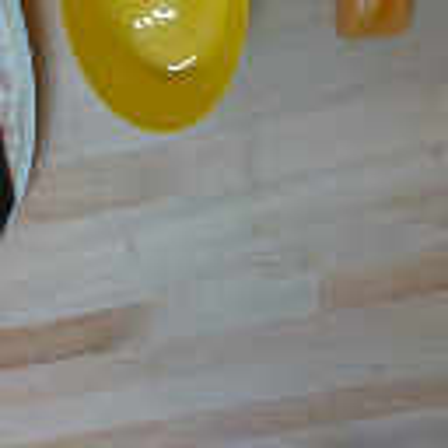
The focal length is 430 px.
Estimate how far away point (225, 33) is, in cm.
30.7
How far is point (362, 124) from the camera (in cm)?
33.9
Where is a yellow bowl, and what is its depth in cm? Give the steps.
Location: (155, 57)
Opposite edges: (78, 66), (236, 66)
Span in pixels = 236 − 78 = 158 px
Real span ≈ 10.8 cm
Depth = focal length × real span / span in pixels = 430 × 10.8 / 158 = 29.4 cm
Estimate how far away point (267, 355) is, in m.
0.42
